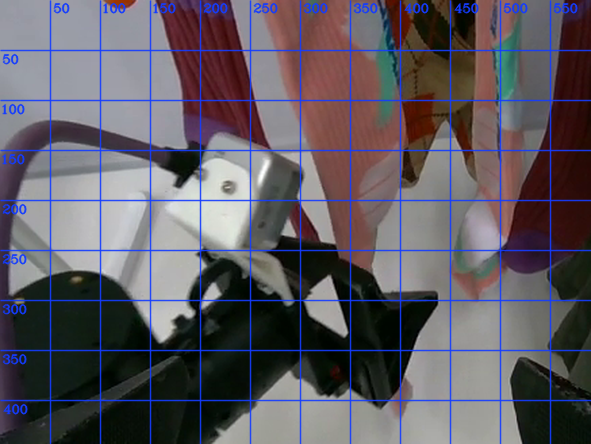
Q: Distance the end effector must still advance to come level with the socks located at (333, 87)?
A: About 13.8 cm
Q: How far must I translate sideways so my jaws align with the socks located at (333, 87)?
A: Left: 0.7 cm
